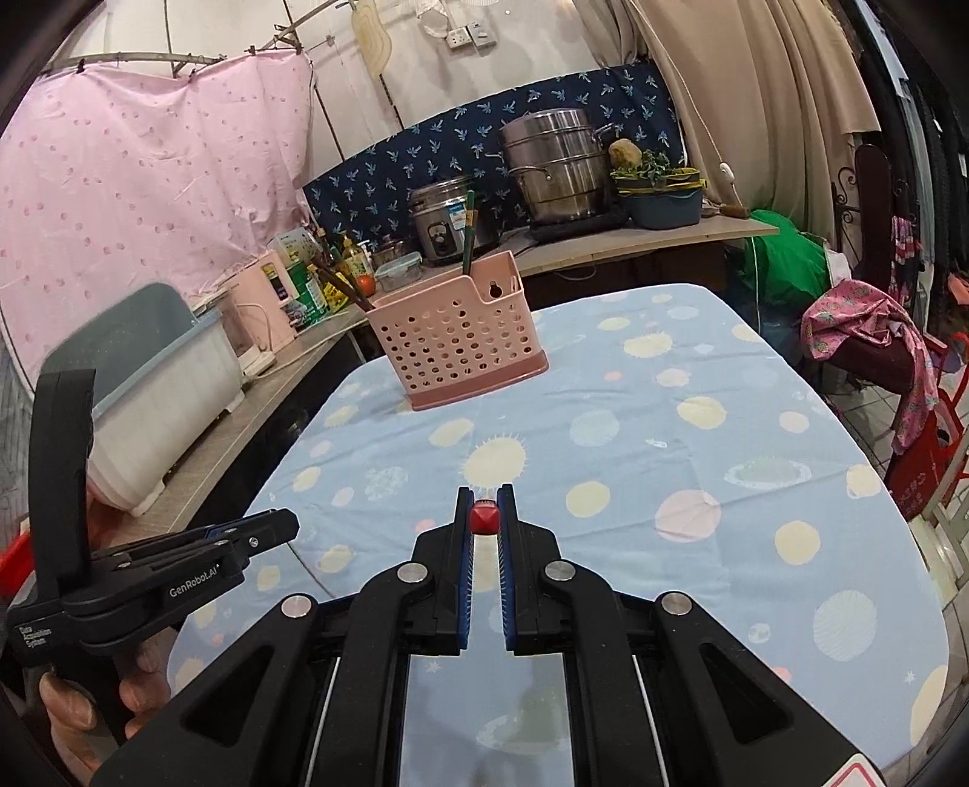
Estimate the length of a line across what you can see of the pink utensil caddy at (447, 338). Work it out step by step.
True span: about 18.2 cm
Opposite edges: (389, 359), (529, 309)
Span in the image = sqrt((529 - 389)^2 + (359 - 309)^2) = 149 px
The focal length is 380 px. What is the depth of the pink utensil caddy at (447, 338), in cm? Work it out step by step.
Distance from the camera = focal length * true span / span in the image = 380 * 18.2 / 149 = 46.4 cm
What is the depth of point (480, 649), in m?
0.20
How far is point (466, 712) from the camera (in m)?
0.17
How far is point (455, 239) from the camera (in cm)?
104.5
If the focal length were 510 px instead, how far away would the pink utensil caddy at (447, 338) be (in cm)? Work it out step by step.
Distance from the camera = focal length * true span / span in the image = 510 * 18.2 / 149 = 62.3 cm
